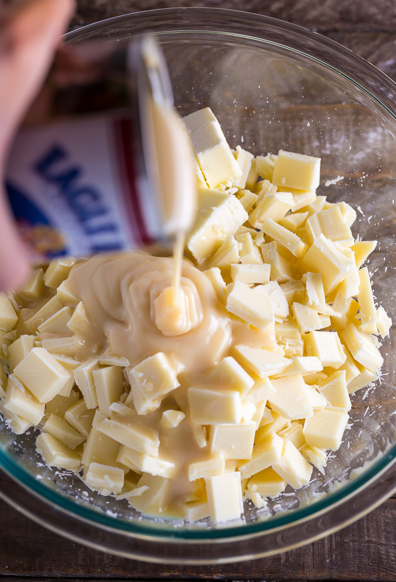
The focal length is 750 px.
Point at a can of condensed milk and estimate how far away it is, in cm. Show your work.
Pixel: (102, 154)
Edges: (78, 256), (127, 42)
Size in pixels = sqrt((127 - 78)^2 + (256 - 42)^2) = 220 px
Real size: about 7.0 cm
Distance from the camera = focal length * real size / size in pixels = 750 * 7.0 / 220 = 23.9 cm
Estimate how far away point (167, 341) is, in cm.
33.6
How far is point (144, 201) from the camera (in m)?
0.235
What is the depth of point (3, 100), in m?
0.234
